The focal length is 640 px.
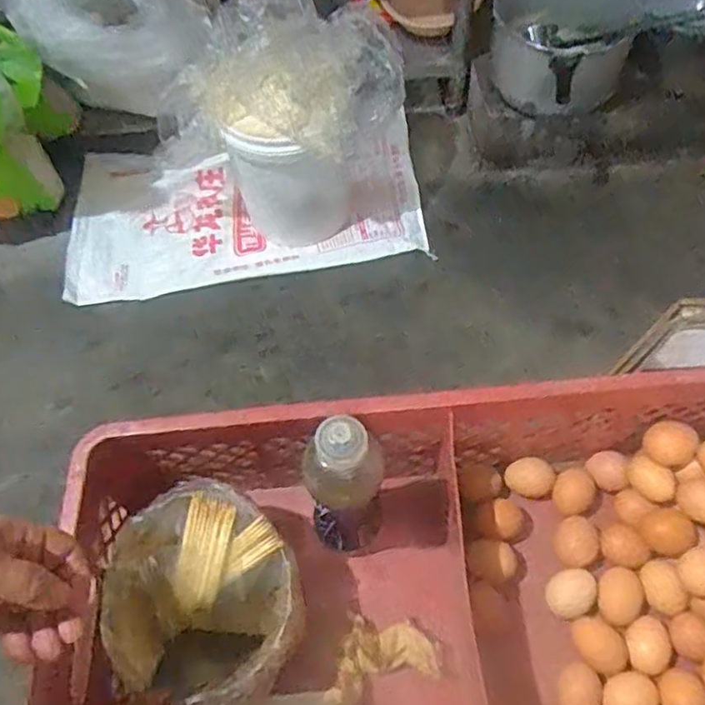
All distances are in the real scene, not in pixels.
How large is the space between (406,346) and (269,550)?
42.04 inches

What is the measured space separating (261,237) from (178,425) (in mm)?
1157

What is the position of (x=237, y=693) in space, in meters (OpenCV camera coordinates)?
(-0.090, 0.268, 0.516)

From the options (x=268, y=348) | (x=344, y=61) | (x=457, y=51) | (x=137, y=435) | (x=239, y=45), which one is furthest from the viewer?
(x=457, y=51)

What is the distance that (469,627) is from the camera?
629 mm

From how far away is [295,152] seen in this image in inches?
53.21

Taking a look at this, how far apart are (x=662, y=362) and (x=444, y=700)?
370 millimetres

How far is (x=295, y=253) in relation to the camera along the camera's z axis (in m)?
1.587

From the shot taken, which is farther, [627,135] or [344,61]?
[627,135]

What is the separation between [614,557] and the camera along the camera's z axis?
0.637 meters

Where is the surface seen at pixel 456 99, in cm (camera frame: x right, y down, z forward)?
(31.2, -76.0, 188.8)

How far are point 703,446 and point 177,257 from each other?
4.254 feet

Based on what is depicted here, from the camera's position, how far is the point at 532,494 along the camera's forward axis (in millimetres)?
674

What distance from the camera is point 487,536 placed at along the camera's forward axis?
0.639 m

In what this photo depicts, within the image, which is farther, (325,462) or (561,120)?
(561,120)

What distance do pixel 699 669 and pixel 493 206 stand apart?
1.244m

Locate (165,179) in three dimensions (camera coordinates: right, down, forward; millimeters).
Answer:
(-468, -435, 1608)

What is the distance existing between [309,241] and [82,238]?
0.569m

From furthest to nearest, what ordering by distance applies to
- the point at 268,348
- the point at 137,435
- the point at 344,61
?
1. the point at 268,348
2. the point at 344,61
3. the point at 137,435

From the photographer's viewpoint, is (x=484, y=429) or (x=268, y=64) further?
(x=268, y=64)

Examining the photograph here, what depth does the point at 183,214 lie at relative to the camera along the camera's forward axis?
5.449ft

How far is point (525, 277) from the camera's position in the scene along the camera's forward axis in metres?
1.603

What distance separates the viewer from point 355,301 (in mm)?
1548
